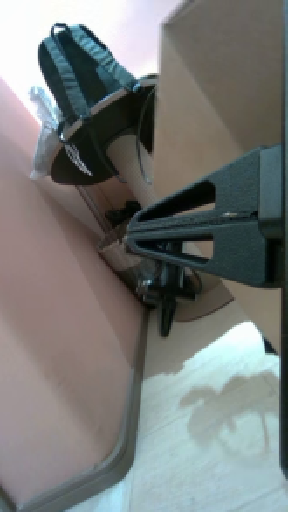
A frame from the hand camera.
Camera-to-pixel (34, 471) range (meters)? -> around 0.489 m
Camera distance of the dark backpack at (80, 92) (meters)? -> around 0.672 m
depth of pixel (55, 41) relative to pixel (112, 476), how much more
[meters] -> around 0.206 m
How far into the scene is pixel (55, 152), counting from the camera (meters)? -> around 0.765 m
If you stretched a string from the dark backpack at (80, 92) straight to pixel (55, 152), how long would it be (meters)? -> around 0.182 m
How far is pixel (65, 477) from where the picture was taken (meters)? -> around 0.496 m
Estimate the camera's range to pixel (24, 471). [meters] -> around 0.487 m
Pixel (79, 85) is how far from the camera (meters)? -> around 0.685 m
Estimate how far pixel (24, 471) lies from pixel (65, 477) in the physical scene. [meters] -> around 0.078 m
